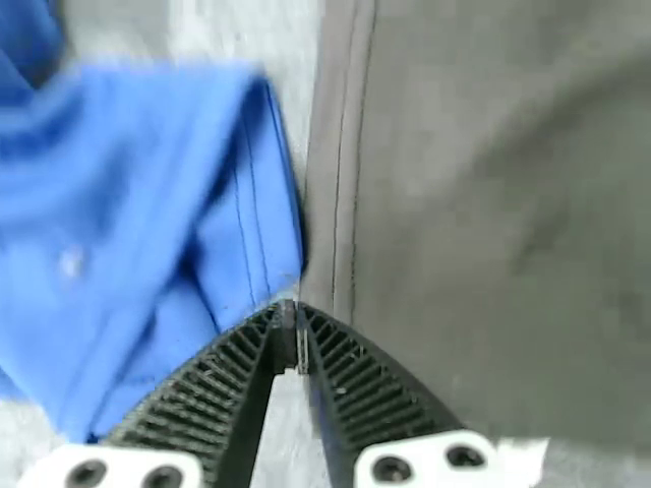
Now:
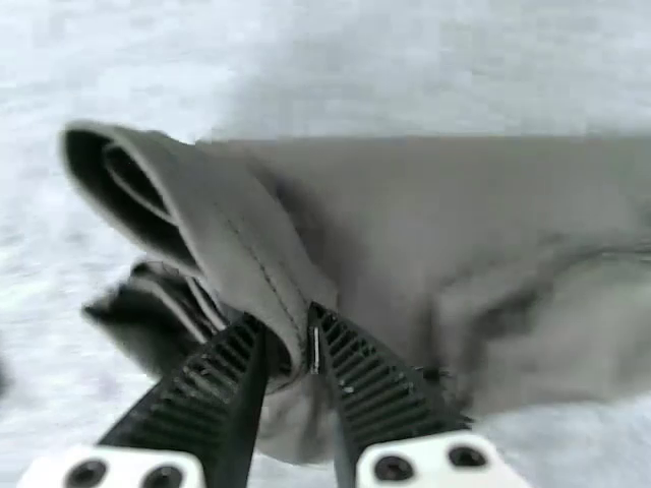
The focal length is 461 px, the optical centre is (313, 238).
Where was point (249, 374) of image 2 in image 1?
on the gripper
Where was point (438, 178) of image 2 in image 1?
out of view
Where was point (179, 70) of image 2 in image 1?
out of view
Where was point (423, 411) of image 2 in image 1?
on the gripper
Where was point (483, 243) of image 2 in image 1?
out of view
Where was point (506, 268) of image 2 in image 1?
out of view
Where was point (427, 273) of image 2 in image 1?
out of view
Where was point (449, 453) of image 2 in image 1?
on the gripper
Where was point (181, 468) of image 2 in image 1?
on the gripper
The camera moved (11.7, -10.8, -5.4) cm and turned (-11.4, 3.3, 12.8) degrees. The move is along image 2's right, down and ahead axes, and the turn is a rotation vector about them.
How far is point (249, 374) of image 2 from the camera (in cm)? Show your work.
Match in image 1: it moves with the camera, so can't triangulate
Depth ≈ 9.9 cm
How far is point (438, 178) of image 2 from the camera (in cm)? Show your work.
Match in image 1: out of view, so can't triangulate
Depth ≈ 19.9 cm
